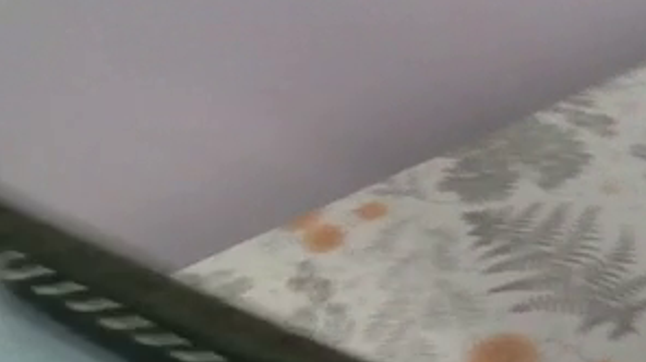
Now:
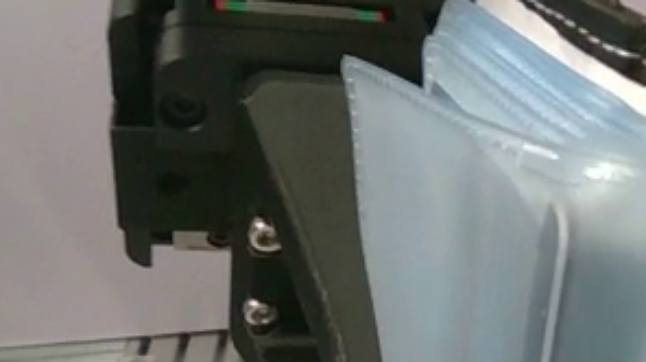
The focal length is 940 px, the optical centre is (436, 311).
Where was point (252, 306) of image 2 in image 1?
moved
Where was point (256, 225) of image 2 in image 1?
moved
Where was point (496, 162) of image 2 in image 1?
moved
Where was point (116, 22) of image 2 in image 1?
moved
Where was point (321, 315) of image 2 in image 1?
moved
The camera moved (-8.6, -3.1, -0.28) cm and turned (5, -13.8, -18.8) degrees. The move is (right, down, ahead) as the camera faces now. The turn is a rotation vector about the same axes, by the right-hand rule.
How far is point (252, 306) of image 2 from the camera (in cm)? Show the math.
In image 1: it moved, so can't triangulate
Depth by eye: about 17.4 cm
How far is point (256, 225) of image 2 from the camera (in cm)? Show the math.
In image 1: it moved, so can't triangulate
Depth by eye: about 16.1 cm
